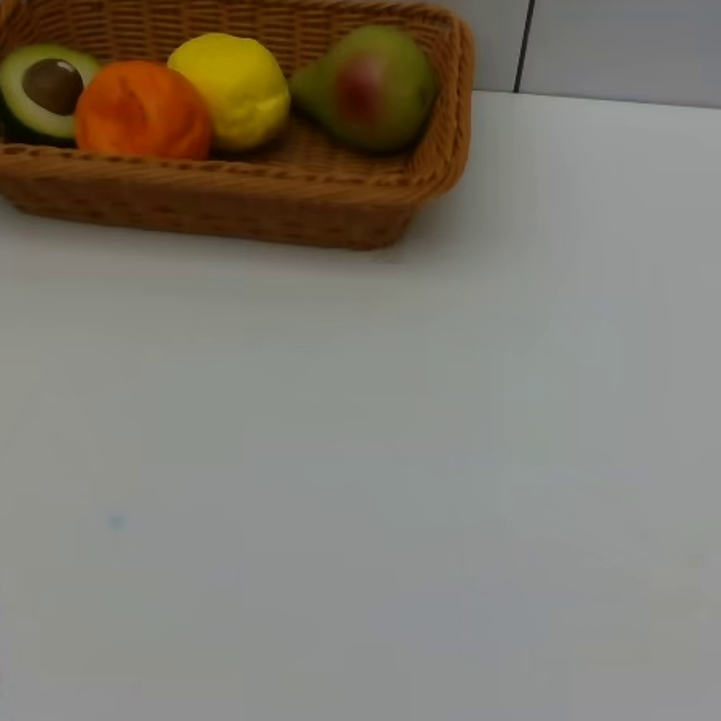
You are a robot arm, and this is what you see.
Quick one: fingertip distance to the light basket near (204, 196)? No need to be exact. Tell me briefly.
The Euclidean distance from the gripper fingertips to the light basket near (204, 196) is 40 centimeters.
